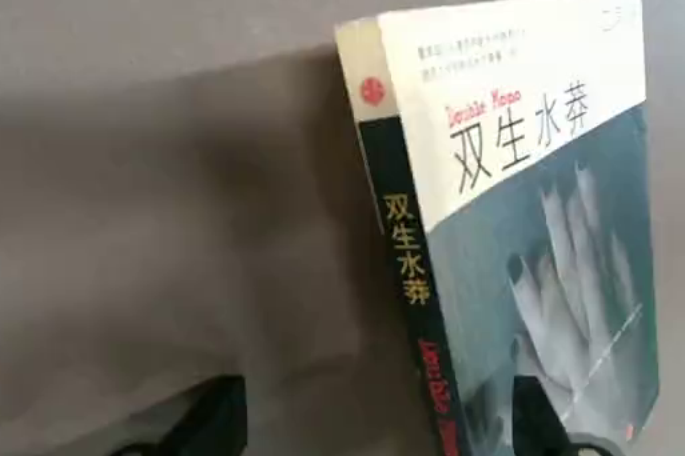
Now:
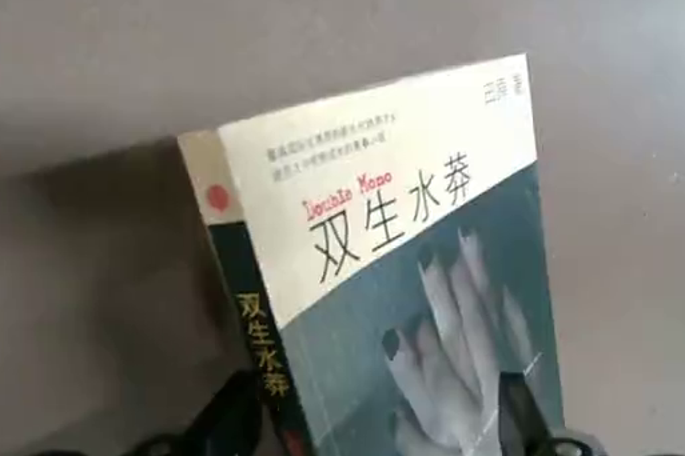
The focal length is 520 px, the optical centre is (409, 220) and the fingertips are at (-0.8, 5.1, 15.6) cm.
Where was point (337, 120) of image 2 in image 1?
[475, 29]
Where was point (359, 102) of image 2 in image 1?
[495, 12]
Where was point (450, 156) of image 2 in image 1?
[571, 83]
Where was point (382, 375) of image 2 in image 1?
[507, 299]
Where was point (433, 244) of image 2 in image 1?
[553, 172]
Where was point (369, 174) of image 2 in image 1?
[501, 89]
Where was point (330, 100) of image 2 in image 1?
[470, 7]
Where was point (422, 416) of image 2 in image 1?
[539, 348]
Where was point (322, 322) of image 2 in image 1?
[459, 234]
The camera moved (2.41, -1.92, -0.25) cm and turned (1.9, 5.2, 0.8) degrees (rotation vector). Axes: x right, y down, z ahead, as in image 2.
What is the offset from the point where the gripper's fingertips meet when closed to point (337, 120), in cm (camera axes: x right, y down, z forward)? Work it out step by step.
Match in image 1: (475, 29)
Lens distortion: small
With the camera's turn undone = (475, 29) rotated by (-1.9, -5.2, -0.8) degrees = (424, 49)
Parallax in x = 424 - 337 = 87 px
Pixels from centre = 424 - 409 = 15 px
Depth = (focal length * move right - pixels from centre * move ahead) / parallax = (520 * 2.41 - 15 * (-0.25)) / 87 = (1253.2 - (-3.75)) / 87 = 1256.95 / 87 = 14.4 cm
Right of the camera = (x - centre x) * depth / focal length = (337 - 409) * 14.4 / 520 = -2.0 cm
Down from the camera = (y - centre y) * depth / focal length = (120 - 220) * 14.4 / 520 = -2.8 cm
From the fingertips = (right, down, depth) - fingertips = (-2.0, -2.8, 14.4) - (-0.8, 5.1, 15.6) = (-1.2, -7.9, -1.2) cm
If I closed now, would that point be between the fingertips? no
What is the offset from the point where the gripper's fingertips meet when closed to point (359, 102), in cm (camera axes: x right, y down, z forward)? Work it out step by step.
Match in image 1: (495, 12)
Lens distortion: small
With the camera's turn undone = (495, 12) rotated by (-1.9, -5.2, -0.8) degrees = (444, 33)
Parallax in x = 444 - 359 = 85 px
Pixels from centre = 444 - 409 = 35 px
Depth = (focal length * move right - pixels from centre * move ahead) / parallax = (520 * 2.41 - 35 * (-0.25)) / 85 = (1253.2 - (-8.75)) / 85 = 1261.95 / 85 = 14.8 cm
Right of the camera = (x - centre x) * depth / focal length = (359 - 409) * 14.8 / 520 = -1.4 cm
Down from the camera = (y - centre y) * depth / focal length = (102 - 220) * 14.8 / 520 = -3.4 cm
From the fingertips = (right, down, depth) - fingertips = (-1.4, -3.4, 14.8) - (-0.8, 5.1, 15.6) = (-0.6, -8.5, -0.8) cm
If I closed now, would that point be between the fingertips? no
